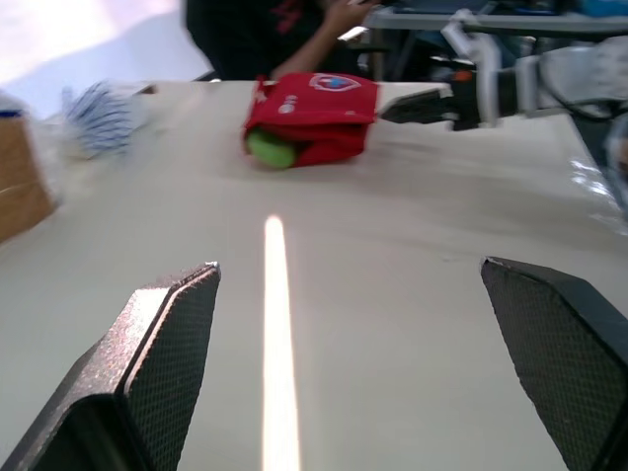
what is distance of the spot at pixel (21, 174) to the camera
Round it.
approx. 38 centimetres

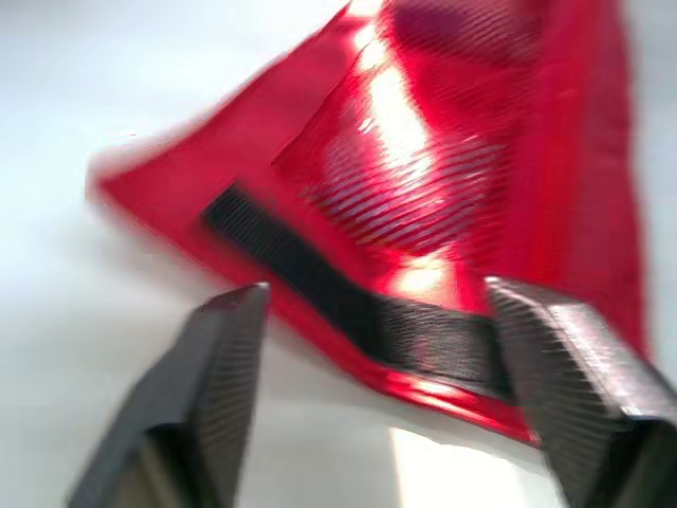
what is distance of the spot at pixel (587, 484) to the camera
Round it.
approx. 6 centimetres

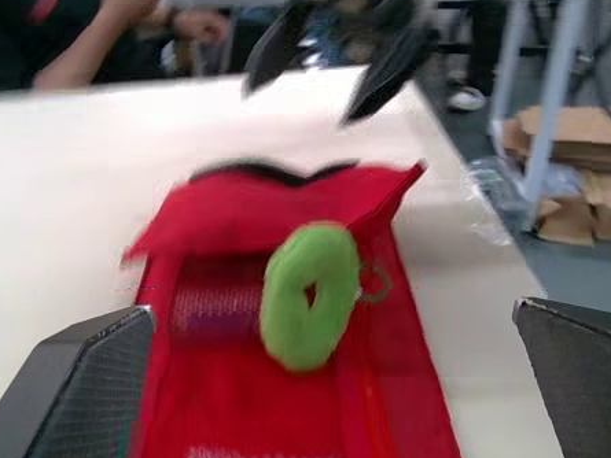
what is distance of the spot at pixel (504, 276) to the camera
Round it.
approx. 34 centimetres

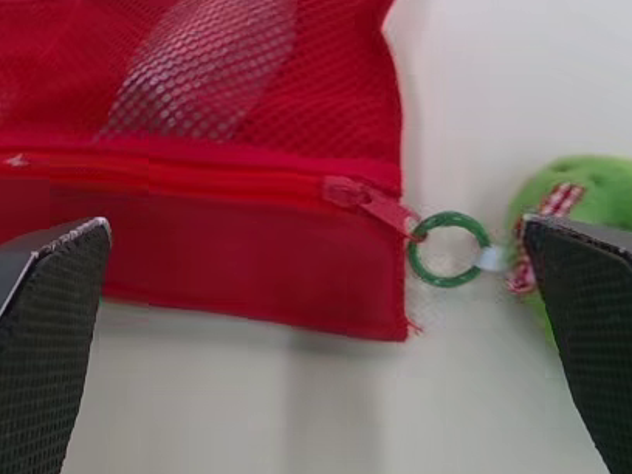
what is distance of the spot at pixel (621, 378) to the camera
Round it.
approx. 8 centimetres

